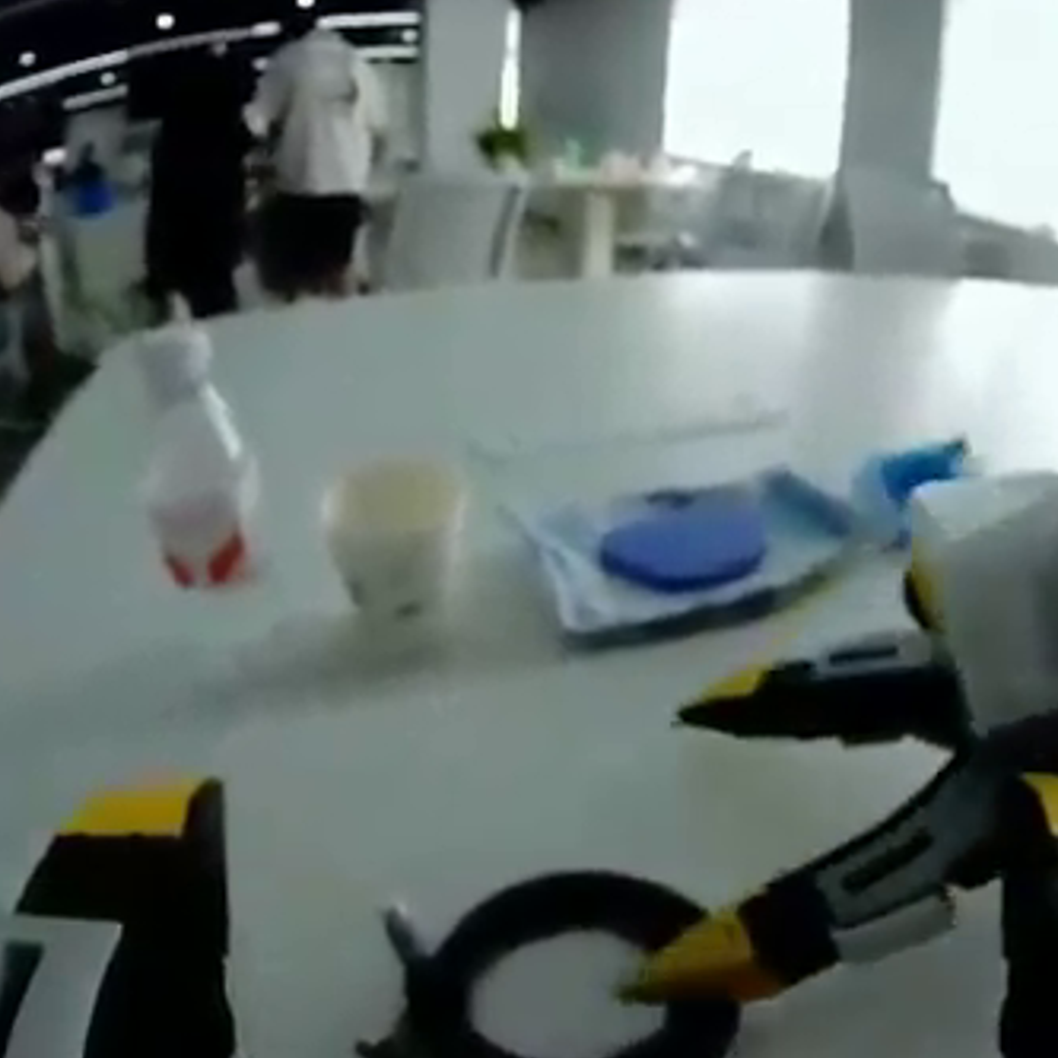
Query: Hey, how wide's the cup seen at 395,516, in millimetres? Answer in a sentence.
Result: The width of the cup seen at 395,516 is 60 millimetres.
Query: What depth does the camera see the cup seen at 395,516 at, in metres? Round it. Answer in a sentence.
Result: The cup seen at 395,516 has a depth from the camera of 0.33 metres.
